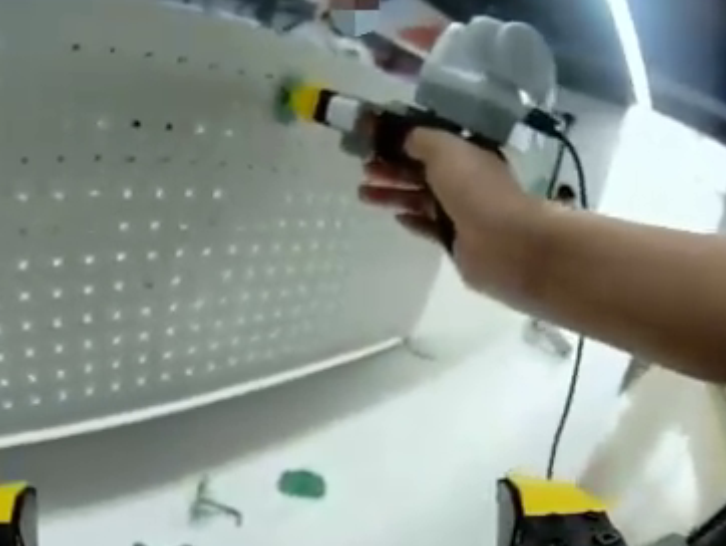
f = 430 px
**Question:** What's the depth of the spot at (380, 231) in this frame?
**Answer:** 51.5 cm

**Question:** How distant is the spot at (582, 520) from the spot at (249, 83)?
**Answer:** 33.2 cm

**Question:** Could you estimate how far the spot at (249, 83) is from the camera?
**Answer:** 30.1 cm

